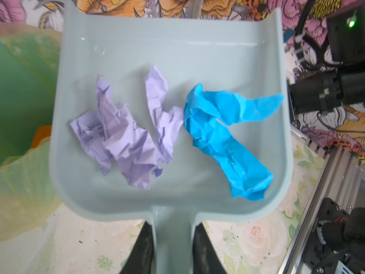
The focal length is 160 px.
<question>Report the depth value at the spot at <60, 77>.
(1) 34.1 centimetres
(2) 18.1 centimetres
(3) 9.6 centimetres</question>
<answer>3</answer>
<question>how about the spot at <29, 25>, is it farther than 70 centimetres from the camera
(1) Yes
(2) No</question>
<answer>2</answer>
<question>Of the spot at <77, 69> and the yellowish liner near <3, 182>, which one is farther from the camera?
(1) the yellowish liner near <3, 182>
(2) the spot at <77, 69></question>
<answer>1</answer>
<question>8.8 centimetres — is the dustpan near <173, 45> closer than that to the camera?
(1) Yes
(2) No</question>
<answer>2</answer>
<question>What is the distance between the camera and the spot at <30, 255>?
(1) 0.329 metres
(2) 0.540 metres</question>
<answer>1</answer>
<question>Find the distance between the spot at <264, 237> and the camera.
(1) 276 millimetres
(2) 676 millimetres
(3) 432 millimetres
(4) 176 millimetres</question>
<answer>3</answer>
